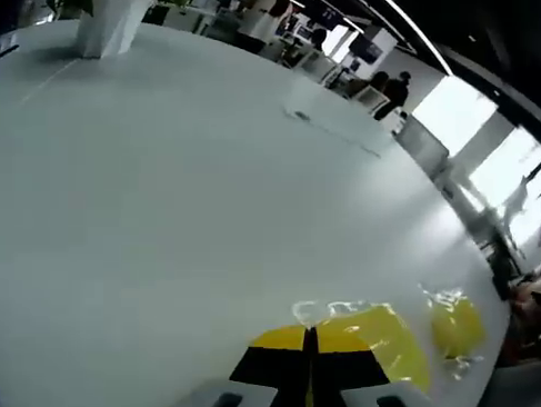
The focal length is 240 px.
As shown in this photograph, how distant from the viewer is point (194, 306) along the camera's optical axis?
130mm

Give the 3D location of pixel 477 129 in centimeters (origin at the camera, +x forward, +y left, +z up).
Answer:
(320.7, -406.3, 161.0)

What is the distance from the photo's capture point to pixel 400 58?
4909 mm

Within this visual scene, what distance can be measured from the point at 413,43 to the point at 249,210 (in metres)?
6.486

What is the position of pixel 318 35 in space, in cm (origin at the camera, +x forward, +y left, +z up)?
(225.5, -46.9, 203.2)

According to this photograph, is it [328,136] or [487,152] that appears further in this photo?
[487,152]

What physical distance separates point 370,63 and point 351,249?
3856mm

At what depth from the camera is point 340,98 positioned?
97.8 centimetres

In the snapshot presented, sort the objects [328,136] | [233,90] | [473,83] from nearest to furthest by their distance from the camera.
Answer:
[233,90] < [328,136] < [473,83]

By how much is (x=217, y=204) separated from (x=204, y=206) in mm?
12

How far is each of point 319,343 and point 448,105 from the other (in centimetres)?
580.5

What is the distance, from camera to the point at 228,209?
20.1 cm

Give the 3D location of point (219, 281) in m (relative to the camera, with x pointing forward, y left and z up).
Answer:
(0.150, 0.036, -0.052)

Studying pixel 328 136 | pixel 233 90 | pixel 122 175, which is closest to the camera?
pixel 122 175

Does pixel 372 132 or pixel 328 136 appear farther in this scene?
pixel 372 132

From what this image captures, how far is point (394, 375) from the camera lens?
98mm

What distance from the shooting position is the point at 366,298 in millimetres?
197

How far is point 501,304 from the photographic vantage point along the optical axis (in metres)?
0.384

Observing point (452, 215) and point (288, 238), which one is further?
point (452, 215)

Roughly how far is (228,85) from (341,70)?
3.521m

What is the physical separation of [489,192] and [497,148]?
94.6cm

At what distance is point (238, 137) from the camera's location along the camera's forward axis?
0.293 metres

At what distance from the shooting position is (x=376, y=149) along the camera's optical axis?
0.612 meters
